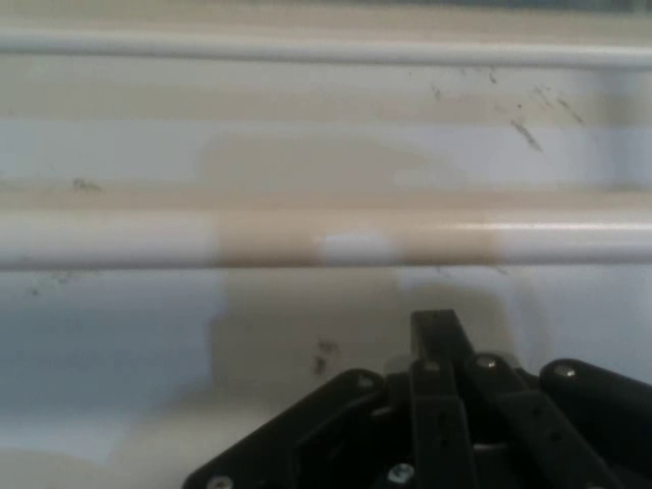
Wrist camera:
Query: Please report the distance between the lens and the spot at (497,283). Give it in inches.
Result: 10.9 in
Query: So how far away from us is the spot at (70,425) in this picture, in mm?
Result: 231 mm
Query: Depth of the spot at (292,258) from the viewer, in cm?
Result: 13.9 cm
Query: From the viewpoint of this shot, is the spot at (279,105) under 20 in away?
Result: yes
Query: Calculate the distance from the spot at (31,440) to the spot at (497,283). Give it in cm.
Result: 19.8 cm
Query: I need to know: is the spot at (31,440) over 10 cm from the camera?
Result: yes
